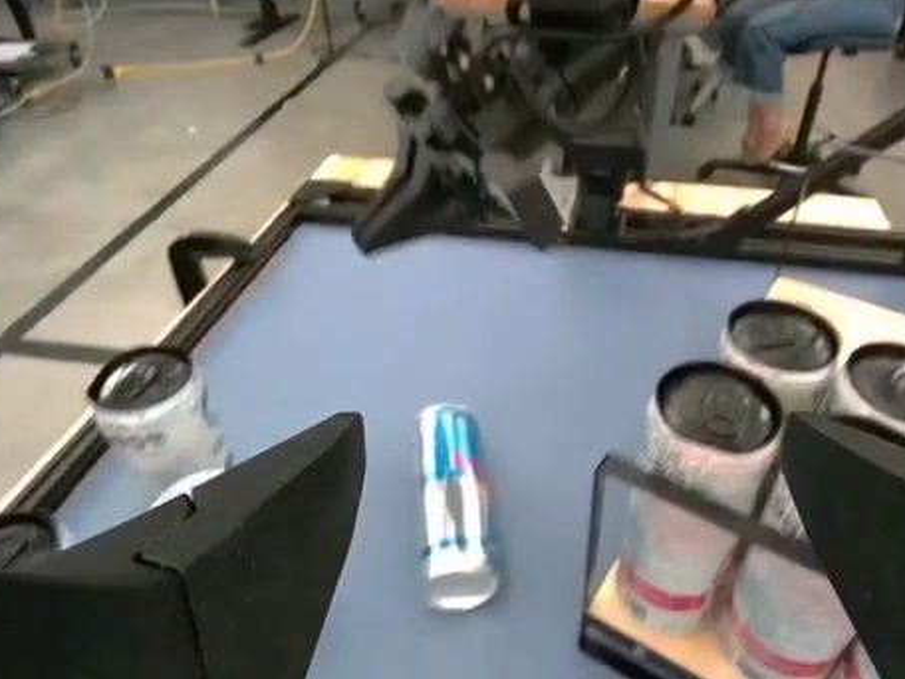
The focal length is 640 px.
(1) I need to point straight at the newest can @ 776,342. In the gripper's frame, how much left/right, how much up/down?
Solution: You'd move 11.4 cm right and 5.5 cm down.
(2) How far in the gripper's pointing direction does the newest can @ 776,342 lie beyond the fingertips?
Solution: Roughly 19.0 cm ahead of the tips.
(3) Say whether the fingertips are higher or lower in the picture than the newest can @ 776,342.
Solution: The fingertips are lower in the picture.
